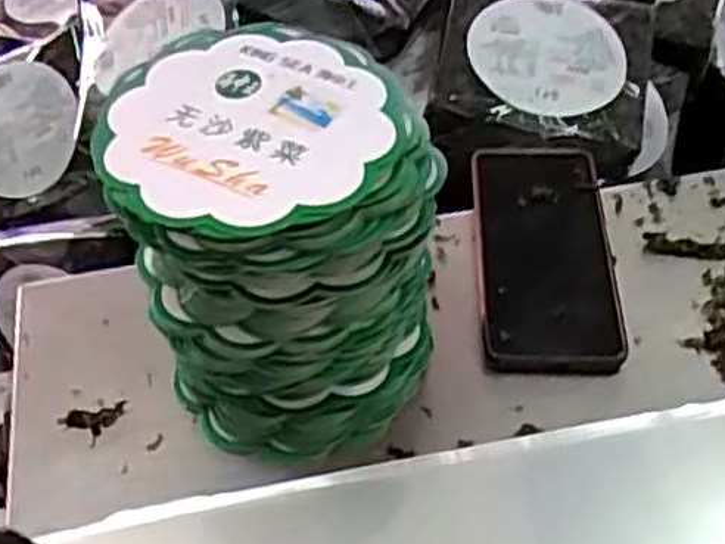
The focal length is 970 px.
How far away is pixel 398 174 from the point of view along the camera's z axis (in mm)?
419

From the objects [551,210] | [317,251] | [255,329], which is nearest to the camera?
[317,251]

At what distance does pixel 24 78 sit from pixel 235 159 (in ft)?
2.290

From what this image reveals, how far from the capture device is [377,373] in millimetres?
495

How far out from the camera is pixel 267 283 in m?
0.427

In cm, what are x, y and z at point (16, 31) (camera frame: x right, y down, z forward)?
(-40.1, -27.9, 111.5)

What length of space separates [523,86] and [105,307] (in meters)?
0.471

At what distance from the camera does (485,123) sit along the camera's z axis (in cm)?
87.8

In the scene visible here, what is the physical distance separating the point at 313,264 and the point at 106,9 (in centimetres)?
71.0

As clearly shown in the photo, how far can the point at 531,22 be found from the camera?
2.991 ft

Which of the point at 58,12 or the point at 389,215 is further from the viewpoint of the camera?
the point at 58,12

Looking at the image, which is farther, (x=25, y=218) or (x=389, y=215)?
(x=25, y=218)

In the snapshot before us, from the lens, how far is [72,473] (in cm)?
50.1

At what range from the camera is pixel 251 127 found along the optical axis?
43.2 cm

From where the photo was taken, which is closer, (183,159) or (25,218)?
(183,159)

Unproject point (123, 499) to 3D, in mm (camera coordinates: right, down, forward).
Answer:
(-120, 114, 487)

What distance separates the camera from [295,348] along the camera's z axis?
0.462 meters

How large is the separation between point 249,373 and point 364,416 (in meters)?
0.066

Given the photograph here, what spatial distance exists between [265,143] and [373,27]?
492mm

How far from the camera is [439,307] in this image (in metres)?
0.561

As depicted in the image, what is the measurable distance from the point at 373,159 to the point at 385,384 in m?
0.137

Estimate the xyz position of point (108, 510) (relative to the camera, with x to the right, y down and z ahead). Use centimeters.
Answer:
(-12.6, 11.9, 48.3)

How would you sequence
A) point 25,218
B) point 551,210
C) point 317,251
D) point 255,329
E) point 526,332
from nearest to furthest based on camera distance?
point 317,251
point 255,329
point 526,332
point 551,210
point 25,218
